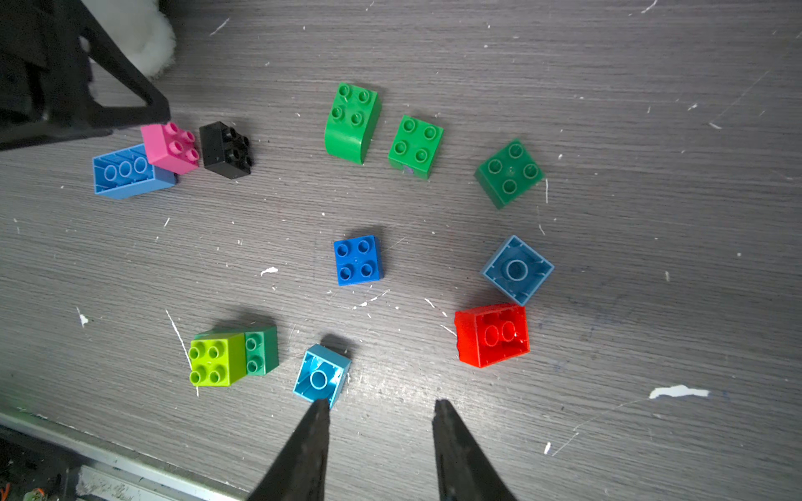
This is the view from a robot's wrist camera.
| tool tip to the light blue brick @ <322, 375> (centimeters) | 13 |
| the red brick @ <492, 334> lateral offset from jaws (centimeters; use signs: + is right) | 7 |
